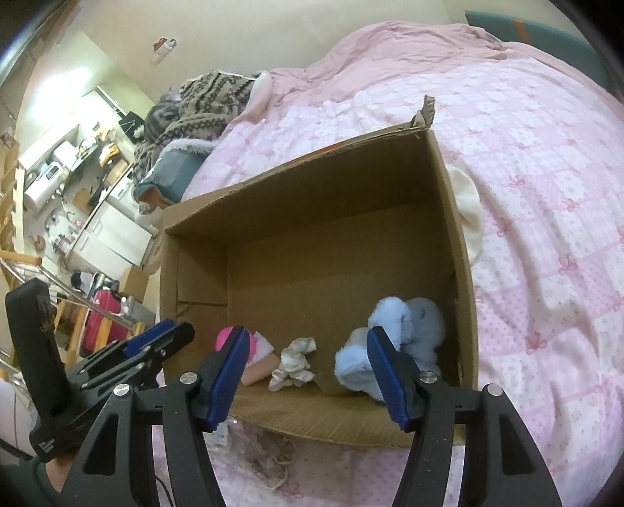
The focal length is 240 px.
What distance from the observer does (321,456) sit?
0.179m

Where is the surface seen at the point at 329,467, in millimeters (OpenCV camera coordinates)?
(18, 185, 169)

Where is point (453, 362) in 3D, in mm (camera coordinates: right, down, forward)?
(116, 75, 160)

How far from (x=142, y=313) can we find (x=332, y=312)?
5.469ft

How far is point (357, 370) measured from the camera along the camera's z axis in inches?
6.08

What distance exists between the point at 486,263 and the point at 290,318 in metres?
0.222

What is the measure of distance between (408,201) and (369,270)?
0.076m

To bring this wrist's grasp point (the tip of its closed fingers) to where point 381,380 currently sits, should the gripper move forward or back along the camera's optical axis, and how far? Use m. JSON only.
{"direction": "back", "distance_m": 0.039}

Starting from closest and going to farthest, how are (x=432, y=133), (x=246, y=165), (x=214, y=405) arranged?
(x=214, y=405) → (x=432, y=133) → (x=246, y=165)

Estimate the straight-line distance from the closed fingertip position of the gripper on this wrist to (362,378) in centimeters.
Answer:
6.1

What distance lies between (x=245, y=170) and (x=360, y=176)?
44.2 centimetres

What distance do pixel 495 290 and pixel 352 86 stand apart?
0.862 m

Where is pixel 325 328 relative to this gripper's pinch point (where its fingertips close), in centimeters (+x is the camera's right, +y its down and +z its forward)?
(1.4, 2.2, 10.8)

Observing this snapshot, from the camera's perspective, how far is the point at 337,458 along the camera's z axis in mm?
171

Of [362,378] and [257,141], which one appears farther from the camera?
[257,141]

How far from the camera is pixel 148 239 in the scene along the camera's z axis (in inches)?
93.60

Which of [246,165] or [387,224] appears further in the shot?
[246,165]

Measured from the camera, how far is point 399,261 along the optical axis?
210mm

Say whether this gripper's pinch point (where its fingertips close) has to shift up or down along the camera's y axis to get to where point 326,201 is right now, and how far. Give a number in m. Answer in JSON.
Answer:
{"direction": "up", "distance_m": 0.098}

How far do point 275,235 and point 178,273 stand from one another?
0.127m

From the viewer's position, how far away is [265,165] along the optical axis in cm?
53.1

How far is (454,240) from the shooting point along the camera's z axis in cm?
11.2

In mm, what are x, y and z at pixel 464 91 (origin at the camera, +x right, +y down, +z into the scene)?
(361, -420, 354)

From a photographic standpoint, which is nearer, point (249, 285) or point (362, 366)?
point (362, 366)

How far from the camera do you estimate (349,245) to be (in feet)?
0.780

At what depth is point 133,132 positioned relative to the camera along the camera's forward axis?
6.812 feet

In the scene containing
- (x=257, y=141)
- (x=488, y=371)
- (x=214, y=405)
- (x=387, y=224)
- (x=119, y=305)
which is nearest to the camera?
(x=214, y=405)
